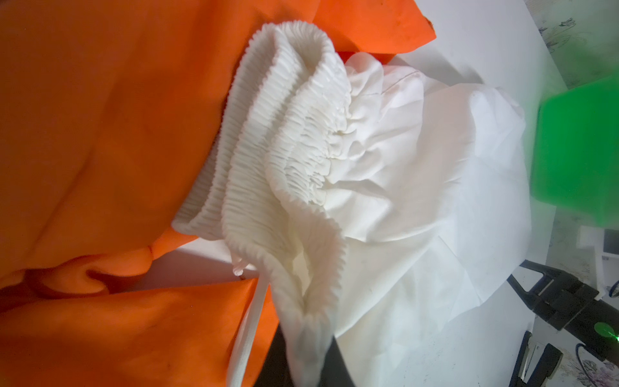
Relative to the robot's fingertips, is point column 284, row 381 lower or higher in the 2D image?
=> lower
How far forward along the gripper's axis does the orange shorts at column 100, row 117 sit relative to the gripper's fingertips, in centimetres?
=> about 1.3 centimetres
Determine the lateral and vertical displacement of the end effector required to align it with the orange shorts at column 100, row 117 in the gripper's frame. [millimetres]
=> 70 millimetres to the left, 76 millimetres up
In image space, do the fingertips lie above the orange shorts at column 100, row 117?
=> no
